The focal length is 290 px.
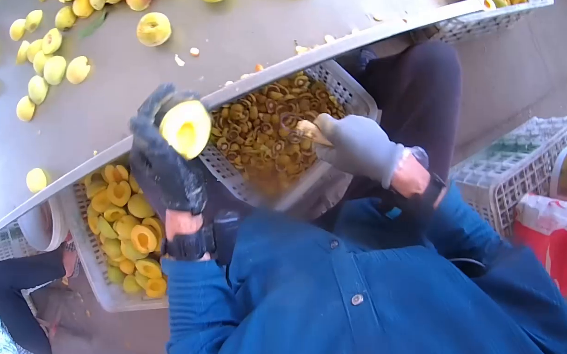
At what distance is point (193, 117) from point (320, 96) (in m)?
0.478

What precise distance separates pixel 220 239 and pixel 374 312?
20.6 centimetres

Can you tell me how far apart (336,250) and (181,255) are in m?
0.201

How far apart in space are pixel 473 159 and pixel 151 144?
88.6cm

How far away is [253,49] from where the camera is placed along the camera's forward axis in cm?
43.6

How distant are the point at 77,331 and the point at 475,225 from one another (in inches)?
59.64

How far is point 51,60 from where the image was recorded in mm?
446

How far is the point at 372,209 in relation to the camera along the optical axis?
42.3cm

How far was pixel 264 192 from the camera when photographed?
2.457ft

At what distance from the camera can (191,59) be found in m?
0.448

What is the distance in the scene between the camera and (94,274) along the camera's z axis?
66.8 centimetres

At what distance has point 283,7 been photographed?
430 mm

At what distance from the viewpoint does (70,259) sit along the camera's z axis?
2.957 feet

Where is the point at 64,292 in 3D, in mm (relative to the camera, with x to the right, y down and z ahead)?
(-993, 558, 956)

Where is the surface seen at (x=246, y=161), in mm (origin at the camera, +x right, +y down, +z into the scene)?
(-98, -42, 767)

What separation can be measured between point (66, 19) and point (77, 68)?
152 mm

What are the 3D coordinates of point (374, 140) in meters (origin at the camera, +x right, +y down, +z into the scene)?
(0.115, -0.044, 0.346)

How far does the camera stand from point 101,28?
1.496 feet
